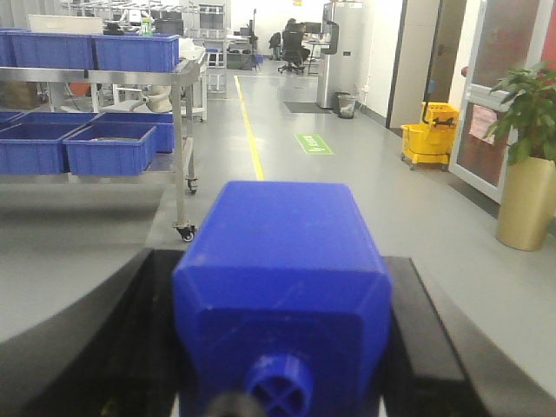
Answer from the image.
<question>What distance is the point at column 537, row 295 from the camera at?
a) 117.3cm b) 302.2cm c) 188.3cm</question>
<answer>c)</answer>
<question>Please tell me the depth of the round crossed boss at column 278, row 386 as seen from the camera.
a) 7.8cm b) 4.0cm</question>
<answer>a)</answer>
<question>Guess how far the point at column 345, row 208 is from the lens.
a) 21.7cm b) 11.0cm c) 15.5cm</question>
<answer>b)</answer>
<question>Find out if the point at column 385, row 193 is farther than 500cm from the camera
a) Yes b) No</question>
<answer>b)</answer>
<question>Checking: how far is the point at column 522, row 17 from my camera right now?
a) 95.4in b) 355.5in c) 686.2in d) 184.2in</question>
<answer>a)</answer>
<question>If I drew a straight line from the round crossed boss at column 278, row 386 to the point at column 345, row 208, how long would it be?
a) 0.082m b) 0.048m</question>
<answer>b)</answer>
